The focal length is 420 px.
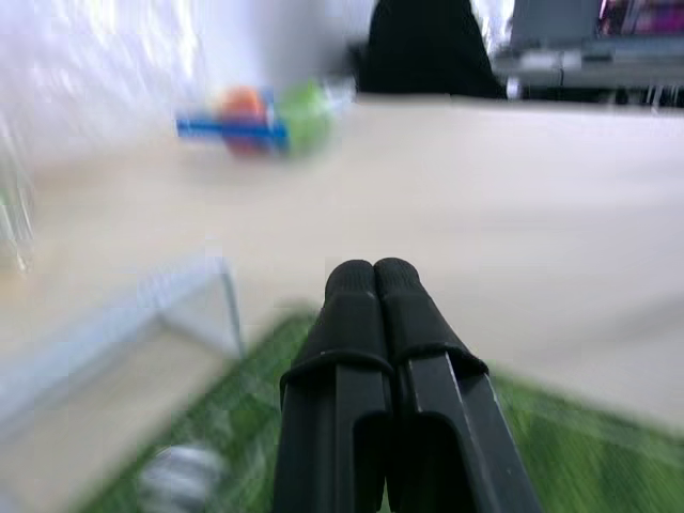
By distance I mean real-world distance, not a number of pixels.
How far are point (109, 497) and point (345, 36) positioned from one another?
3.028 ft

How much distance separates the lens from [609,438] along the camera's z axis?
15.4 cm

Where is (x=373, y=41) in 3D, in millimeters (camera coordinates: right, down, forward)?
(69, -481, 926)

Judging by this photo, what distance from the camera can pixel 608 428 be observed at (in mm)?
158

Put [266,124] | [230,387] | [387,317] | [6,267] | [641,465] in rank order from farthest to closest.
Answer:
[266,124] → [6,267] → [230,387] → [641,465] → [387,317]

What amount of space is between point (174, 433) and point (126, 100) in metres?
0.52

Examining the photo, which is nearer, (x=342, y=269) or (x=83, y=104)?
(x=342, y=269)

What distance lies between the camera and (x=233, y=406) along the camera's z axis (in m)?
0.18

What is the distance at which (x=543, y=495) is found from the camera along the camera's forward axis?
13.8 centimetres

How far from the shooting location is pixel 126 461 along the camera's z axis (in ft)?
0.52

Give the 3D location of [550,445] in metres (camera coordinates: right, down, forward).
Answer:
(0.077, 0.069, 0.154)

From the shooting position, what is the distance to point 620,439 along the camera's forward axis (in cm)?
15.4

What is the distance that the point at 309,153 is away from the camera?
1.547 ft

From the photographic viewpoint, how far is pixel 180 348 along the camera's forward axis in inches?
8.46

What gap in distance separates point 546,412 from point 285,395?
0.14m

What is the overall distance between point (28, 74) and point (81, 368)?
43.5cm

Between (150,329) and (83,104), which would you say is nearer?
(150,329)
